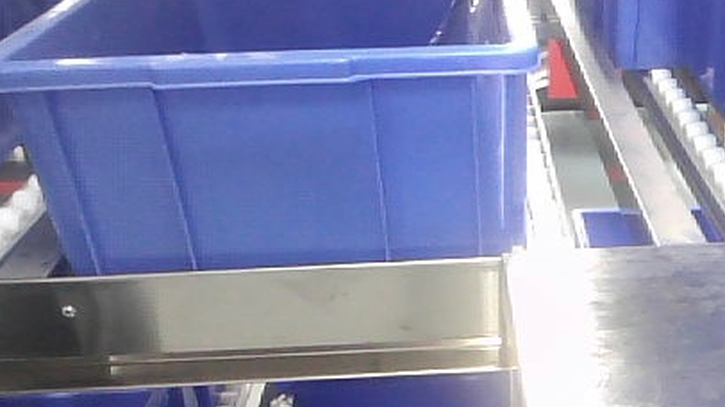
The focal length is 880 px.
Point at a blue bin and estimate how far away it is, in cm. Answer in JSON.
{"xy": [290, 97], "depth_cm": 55.6}
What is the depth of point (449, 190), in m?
0.603
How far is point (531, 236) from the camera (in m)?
0.683
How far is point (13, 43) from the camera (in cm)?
58.5
